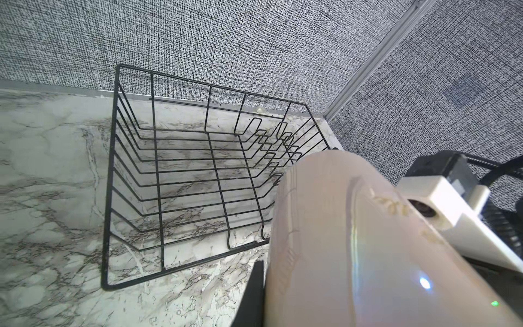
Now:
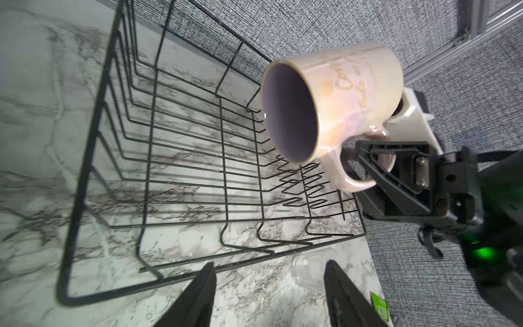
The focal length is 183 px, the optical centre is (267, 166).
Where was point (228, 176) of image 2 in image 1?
[226, 193]
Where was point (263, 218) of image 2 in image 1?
[263, 220]
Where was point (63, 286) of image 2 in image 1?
[105, 279]
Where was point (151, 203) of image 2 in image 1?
[167, 229]
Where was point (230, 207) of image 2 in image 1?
[231, 217]
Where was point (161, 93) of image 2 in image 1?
[162, 145]
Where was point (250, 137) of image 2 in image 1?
[240, 156]
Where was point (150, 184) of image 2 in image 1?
[164, 214]
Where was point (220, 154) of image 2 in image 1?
[215, 177]
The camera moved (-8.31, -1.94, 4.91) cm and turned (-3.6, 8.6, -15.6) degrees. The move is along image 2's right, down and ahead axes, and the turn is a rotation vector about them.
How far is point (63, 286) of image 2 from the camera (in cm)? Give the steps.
Same point in image 1: (105, 279)
Lens distortion: small, but non-square pixels can throw off triangulation
Depth ≈ 9.8 cm
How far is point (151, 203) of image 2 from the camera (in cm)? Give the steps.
Same point in image 1: (167, 229)
Lens distortion: small
With the camera's turn undone = (167, 229) rotated by (3.6, -8.6, 15.6) degrees = (117, 187)
Shift in x = 117 - 151 = -34 px
Pixels from centre = 117 - 267 = -150 px
Depth = (focal length * move right - pixels from centre * move ahead) / shift = (183 * (-8.31) - (-150) * 4.91) / (-34) = (-1520.73 - (-736.5)) / (-34) = -784.23 / (-34) = 23.1 cm
